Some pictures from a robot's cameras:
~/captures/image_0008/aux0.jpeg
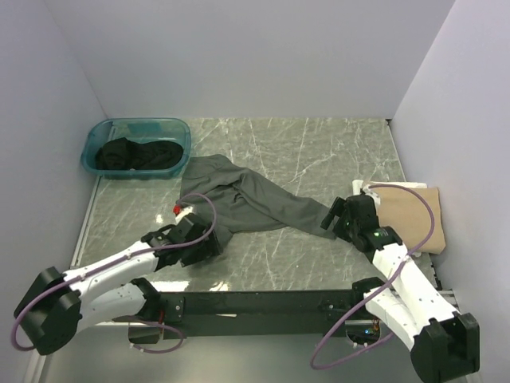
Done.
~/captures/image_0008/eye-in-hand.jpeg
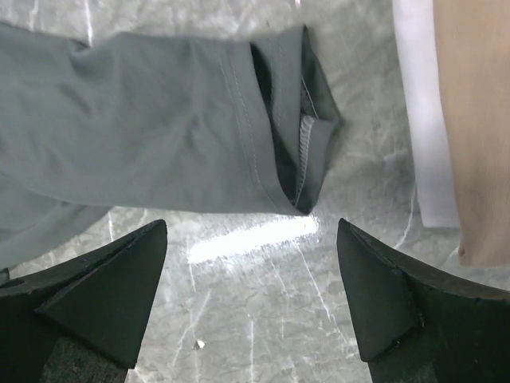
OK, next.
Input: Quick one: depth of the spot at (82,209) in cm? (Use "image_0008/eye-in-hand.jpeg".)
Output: 27.0 cm
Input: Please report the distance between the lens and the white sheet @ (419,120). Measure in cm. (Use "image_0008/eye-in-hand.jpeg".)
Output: 14.8 cm
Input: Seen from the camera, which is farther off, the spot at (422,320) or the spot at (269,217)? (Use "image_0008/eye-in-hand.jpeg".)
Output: The spot at (269,217)
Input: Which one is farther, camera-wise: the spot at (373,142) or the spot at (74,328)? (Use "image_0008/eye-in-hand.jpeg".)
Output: The spot at (373,142)
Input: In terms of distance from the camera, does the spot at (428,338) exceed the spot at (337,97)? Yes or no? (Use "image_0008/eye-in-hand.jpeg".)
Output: No
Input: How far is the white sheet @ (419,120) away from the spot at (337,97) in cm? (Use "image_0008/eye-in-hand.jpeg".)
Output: 5.2 cm
